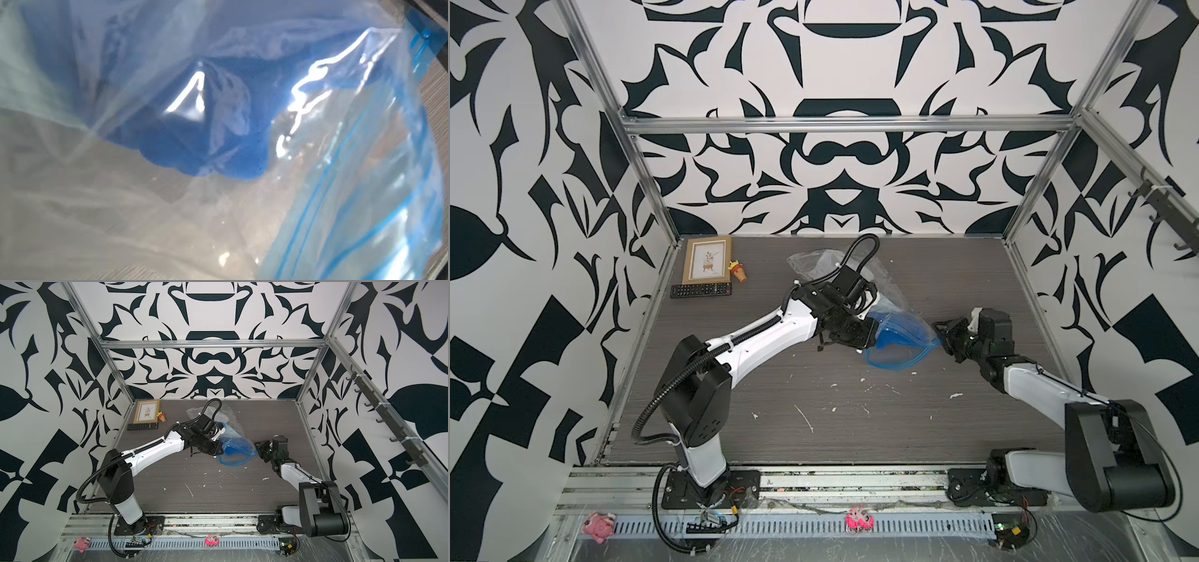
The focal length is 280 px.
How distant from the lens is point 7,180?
196 mm

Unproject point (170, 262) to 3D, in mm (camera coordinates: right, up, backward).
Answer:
(-35, -84, -214)

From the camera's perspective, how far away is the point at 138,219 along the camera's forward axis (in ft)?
0.690

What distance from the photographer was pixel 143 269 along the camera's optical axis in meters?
0.210

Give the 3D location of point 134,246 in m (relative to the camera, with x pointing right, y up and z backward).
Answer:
(-0.057, -0.069, -0.209)

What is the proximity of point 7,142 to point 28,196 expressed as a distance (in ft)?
0.099

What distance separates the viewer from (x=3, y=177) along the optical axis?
0.196 meters

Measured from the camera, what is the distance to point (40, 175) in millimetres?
199

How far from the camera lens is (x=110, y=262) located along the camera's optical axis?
0.677 ft

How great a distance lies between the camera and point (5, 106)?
0.195 metres

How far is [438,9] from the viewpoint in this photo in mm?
135

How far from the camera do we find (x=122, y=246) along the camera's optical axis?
208mm

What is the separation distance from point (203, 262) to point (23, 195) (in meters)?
0.115

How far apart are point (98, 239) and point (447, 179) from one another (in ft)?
1.198

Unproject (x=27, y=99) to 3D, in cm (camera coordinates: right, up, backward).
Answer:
(-10.8, 2.1, -19.9)
